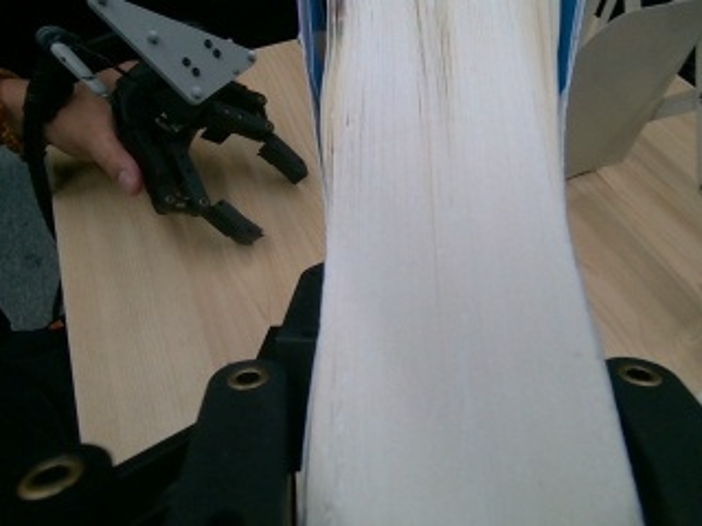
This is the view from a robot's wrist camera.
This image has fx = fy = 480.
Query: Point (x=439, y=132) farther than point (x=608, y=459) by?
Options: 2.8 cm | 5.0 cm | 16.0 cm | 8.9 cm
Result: 2.8 cm
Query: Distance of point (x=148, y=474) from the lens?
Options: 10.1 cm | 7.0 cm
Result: 7.0 cm
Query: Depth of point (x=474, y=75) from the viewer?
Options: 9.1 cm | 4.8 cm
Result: 9.1 cm
